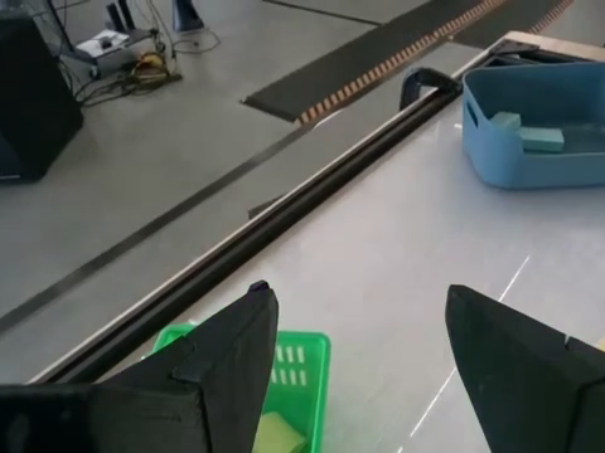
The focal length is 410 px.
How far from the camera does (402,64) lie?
8.649 ft

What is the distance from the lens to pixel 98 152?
7.521 ft

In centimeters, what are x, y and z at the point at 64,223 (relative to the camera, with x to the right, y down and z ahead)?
(-106.2, -1.3, 188.3)

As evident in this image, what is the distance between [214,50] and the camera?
10.435 ft

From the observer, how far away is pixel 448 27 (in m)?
3.007

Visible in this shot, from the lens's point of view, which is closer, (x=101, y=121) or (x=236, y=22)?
(x=101, y=121)

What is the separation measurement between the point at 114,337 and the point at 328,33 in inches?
130.00

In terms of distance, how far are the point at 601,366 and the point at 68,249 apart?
1983 millimetres

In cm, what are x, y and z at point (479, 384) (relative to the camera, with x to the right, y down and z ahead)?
(3.8, 3.4, 8.5)

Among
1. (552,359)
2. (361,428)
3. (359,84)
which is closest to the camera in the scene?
(552,359)

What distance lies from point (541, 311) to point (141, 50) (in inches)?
129.60

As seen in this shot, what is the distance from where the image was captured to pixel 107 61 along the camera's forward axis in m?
2.939

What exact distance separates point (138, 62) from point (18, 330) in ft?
6.974

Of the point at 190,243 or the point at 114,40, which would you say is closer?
the point at 190,243

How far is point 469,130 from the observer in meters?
0.445

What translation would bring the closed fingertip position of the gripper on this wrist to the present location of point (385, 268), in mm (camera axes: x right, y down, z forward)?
(60, 19, 265)

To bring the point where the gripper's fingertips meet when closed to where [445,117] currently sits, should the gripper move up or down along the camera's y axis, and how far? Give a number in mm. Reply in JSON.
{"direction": "up", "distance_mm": 170}

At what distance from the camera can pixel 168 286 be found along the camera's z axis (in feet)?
1.214

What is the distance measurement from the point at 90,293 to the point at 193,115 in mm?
1306

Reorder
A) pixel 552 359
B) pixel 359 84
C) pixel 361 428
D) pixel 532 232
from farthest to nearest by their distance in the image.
pixel 359 84 → pixel 532 232 → pixel 361 428 → pixel 552 359

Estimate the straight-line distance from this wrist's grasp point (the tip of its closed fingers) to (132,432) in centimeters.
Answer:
7.5

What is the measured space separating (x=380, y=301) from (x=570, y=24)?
11.258ft

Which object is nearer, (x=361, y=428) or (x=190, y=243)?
(x=361, y=428)

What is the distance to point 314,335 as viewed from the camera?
0.883ft

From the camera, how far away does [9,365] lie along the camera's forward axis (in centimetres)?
137.2

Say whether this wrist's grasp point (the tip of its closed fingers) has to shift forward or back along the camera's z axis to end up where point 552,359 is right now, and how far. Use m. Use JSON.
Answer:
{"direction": "back", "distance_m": 0.045}

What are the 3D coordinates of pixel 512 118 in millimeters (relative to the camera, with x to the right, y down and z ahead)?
(251, -129, 472)
